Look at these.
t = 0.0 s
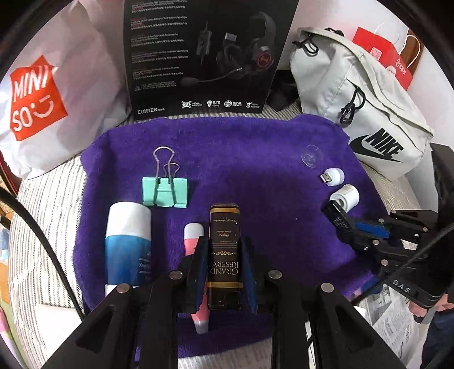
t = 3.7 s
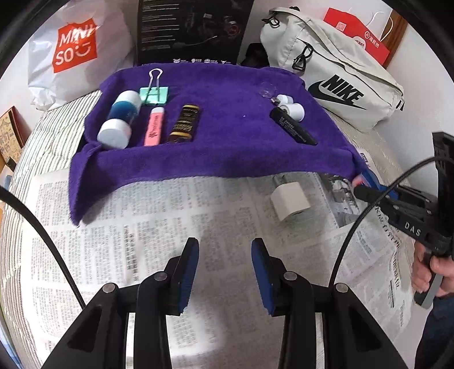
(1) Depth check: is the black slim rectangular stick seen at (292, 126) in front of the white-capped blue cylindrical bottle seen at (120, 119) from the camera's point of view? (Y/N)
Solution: N
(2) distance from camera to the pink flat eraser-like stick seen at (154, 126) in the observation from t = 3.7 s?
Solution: 17.5 centimetres
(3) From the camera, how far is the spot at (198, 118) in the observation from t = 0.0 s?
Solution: 17.5 centimetres
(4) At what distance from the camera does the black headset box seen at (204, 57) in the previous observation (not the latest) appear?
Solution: 16.3 centimetres
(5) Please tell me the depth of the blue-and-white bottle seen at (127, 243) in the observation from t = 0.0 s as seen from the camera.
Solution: 10.0 centimetres
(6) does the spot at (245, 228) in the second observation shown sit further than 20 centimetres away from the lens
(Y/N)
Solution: N
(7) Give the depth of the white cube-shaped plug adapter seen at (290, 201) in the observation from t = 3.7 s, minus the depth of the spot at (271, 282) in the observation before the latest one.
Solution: 7.3 centimetres
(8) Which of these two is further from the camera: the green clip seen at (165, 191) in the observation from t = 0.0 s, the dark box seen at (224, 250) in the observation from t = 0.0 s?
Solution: the green clip
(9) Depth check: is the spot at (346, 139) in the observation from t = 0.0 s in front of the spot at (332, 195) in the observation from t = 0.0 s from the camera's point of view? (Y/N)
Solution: N
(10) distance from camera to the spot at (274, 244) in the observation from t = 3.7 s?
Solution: 14.7 centimetres
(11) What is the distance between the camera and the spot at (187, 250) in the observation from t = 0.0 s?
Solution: 12.5 centimetres
